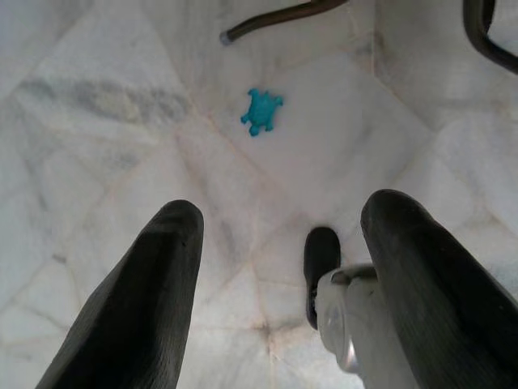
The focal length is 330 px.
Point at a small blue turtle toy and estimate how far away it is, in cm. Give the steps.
Pixel: (263, 105)
Opposite edges: (251, 134), (268, 92)
Size in the image = √((268 - 251)² + (134 - 92)²) = 45 px
Actual size ≈ 8.9 cm
Distance = focal length · actual size / size in the image = 330 · 8.9 / 45 = 65.3 cm
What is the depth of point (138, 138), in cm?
68.1
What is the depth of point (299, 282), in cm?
64.4
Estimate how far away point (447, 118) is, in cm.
63.5
